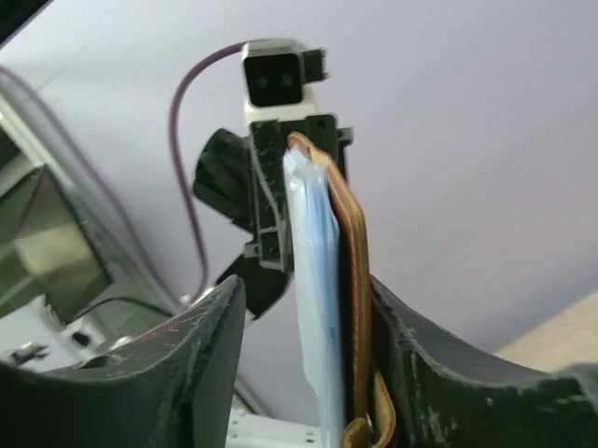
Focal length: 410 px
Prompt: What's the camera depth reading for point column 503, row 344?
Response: 0.734 m.

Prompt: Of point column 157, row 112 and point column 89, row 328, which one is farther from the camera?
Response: Point column 89, row 328.

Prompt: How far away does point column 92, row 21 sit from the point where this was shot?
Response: 0.690 m.

